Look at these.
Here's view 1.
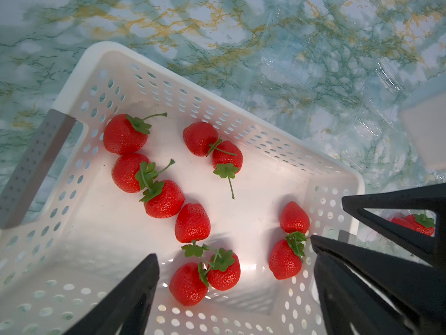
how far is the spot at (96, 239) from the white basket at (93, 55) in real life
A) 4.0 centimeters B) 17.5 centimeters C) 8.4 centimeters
B)
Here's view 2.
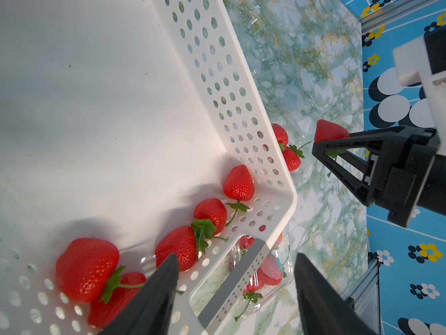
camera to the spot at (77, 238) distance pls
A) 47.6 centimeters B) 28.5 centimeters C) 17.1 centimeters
C)
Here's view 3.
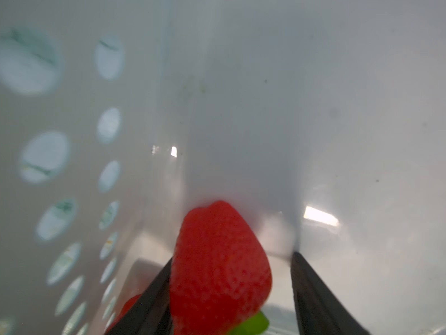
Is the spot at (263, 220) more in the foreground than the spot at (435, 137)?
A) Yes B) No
B)
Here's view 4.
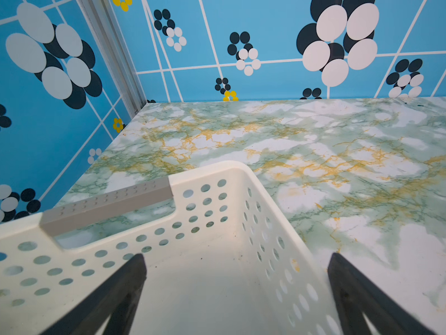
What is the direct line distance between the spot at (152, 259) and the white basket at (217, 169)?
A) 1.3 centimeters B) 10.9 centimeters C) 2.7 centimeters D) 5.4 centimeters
B)
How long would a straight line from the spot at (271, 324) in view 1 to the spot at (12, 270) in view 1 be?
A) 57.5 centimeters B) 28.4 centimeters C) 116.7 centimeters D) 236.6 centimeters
B)
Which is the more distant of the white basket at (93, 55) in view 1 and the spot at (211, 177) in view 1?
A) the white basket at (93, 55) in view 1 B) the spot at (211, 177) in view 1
B)
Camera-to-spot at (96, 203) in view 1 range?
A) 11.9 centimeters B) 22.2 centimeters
B)
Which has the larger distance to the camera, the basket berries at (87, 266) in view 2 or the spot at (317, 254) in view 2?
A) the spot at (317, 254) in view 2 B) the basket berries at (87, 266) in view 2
A)
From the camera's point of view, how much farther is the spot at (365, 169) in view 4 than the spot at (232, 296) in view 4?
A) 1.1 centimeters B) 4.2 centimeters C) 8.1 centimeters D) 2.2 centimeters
C)
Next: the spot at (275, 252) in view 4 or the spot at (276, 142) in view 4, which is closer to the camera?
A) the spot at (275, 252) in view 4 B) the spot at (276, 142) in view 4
A)
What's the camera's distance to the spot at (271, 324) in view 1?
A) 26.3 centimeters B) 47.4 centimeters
A)
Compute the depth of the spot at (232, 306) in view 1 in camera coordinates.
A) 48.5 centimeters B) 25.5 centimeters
B)
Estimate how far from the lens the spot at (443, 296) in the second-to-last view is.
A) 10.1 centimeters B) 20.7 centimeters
A)
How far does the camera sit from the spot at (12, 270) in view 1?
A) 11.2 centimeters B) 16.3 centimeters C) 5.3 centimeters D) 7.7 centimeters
B)
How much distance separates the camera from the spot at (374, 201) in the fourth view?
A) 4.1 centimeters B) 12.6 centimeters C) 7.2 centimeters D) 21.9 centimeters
D)
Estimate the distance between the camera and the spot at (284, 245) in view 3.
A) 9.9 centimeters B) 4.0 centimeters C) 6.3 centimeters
A)
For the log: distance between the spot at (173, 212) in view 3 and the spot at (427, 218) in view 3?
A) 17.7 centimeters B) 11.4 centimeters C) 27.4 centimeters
B)
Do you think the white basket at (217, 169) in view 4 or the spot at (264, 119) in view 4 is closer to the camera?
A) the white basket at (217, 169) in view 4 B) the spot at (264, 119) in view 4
A)
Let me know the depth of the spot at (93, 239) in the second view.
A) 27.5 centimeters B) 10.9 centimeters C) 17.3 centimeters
C)
